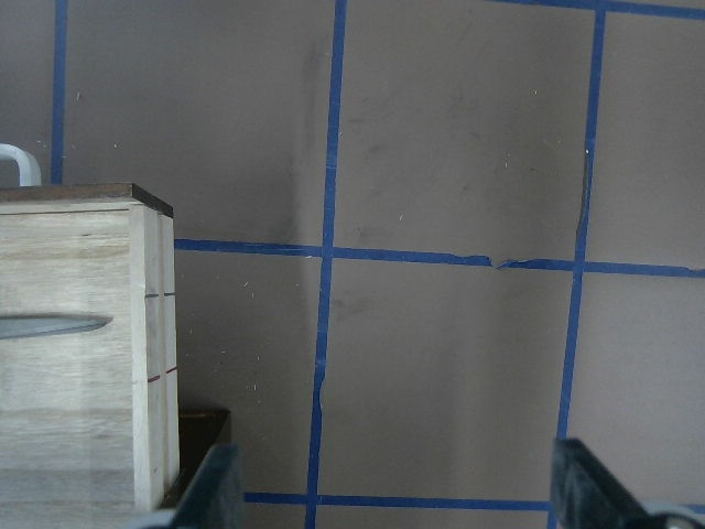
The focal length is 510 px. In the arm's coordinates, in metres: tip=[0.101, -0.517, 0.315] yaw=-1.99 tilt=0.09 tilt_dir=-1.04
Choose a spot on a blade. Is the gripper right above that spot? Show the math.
Blade: pixel (13, 325)
Where the gripper would land: (352, 319)
Offset right in the picture ≈ -0.235 m
Offset up in the picture ≈ 0.018 m
Picture right, in the arm's axes = (cos(yaw), sin(yaw)) = (cos(-1.99), sin(-1.99)) = (-0.407, -0.913)
Picture up, in the arm's axes = (-sin(yaw), cos(yaw)) = (0.913, -0.407)
Move = offset right × picture right + offset up × picture up = -0.235 × (-0.407, -0.913) + 0.018 × (0.913, -0.407) = (0.112, 0.207) m
Target = tip + move = (0.101, -0.517) + (0.112, 0.207) = (0.213, -0.310) m
Length of the move = √(0.112² + 0.207²) = 0.235 m
Lined up (within 0.02 m)? 0.235 ≥ 0.02, so no
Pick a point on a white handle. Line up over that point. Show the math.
White handle: pixel (30, 176)
Where the gripper would land: (352, 319)
Offset right in the picture ≈ -0.208 m
Offset up in the picture ≈ 0.115 m
Picture right, in the arm's axes = (cos(yaw), sin(yaw)) = (cos(-1.99), sin(-1.99)) = (-0.407, -0.913)
Picture up, in the arm's axes = (-sin(yaw), cos(yaw)) = (0.913, -0.407)
Move = offset right × picture right + offset up × picture up = -0.208 × (-0.407, -0.913) + 0.115 × (0.913, -0.407) = (0.190, 0.143) m
Target = tip + move = (0.101, -0.517) + (0.190, 0.143) = (0.291, -0.374) m
Length of the move = √(0.190² + 0.143²) = 0.238 m
Lined up to begin with (within 0.02 m)? 0.238 ≥ 0.02, so no
